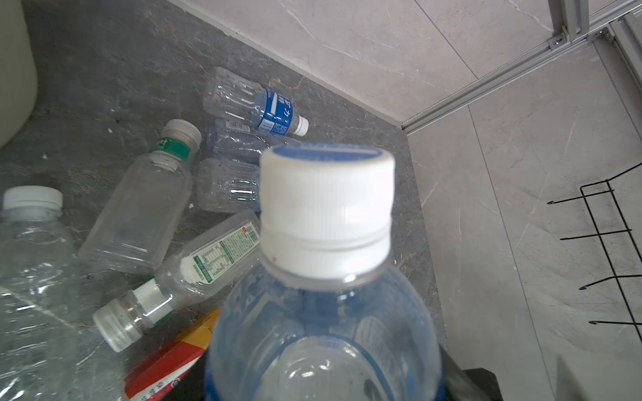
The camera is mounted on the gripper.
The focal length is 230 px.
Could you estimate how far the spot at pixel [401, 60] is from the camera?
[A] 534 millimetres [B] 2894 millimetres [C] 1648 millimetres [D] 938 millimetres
A
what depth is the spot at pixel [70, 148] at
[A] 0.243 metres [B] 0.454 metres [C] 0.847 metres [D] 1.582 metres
A
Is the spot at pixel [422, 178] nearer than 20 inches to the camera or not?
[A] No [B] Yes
A
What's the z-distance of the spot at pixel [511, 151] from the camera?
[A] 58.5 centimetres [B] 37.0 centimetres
A
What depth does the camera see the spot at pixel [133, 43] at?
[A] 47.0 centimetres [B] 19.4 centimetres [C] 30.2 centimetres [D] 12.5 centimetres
C
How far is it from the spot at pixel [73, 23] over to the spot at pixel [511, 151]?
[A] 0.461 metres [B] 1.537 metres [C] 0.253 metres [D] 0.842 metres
D
